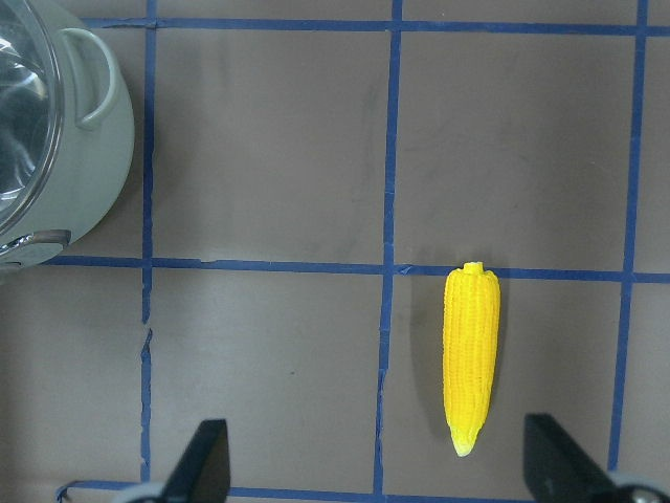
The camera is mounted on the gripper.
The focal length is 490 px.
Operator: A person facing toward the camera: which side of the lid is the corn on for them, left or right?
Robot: Left
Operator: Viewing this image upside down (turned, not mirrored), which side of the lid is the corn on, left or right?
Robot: Left
